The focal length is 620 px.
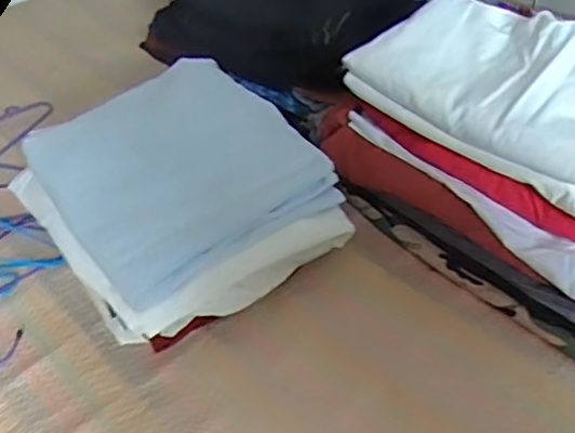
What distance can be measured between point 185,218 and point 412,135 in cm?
30.2

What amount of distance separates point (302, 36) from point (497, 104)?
350 mm

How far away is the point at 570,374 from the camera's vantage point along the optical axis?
673 millimetres

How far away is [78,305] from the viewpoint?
780 mm

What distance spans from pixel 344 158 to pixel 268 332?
26.8cm

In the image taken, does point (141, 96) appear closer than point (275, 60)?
Yes

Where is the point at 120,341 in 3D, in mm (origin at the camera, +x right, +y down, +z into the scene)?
(-199, 149, 735)

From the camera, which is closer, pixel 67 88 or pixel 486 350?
pixel 486 350

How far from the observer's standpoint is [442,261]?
30.96 inches

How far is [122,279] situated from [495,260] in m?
0.432

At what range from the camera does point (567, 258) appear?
0.686 m

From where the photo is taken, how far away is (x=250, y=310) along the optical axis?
0.745m

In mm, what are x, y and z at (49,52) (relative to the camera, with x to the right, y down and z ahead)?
(-444, -305, 1149)

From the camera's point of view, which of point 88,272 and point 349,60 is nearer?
point 88,272

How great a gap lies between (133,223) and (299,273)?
0.214 m

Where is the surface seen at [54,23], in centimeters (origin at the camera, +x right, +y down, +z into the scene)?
(-45.1, -37.3, 119.3)

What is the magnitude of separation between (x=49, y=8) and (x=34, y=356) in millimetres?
753

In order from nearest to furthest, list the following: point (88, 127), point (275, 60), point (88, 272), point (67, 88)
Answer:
point (88, 272)
point (88, 127)
point (275, 60)
point (67, 88)

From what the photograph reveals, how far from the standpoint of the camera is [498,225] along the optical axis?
730 mm

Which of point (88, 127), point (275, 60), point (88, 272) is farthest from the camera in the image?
point (275, 60)

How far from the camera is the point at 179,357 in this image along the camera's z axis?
0.709 m

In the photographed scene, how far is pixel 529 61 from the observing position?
765 mm

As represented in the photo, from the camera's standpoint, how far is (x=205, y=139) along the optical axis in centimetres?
76.9
